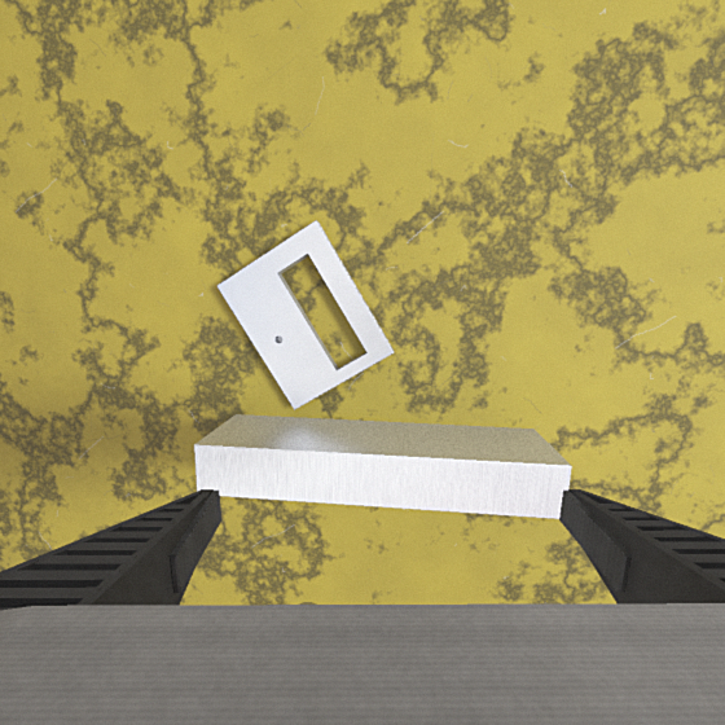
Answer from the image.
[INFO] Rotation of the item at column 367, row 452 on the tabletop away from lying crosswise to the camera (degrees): 1
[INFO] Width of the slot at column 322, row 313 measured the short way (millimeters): 26
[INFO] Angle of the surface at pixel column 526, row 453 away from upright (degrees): 0
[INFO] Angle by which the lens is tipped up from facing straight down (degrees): 11
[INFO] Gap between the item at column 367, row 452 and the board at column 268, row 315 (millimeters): 9
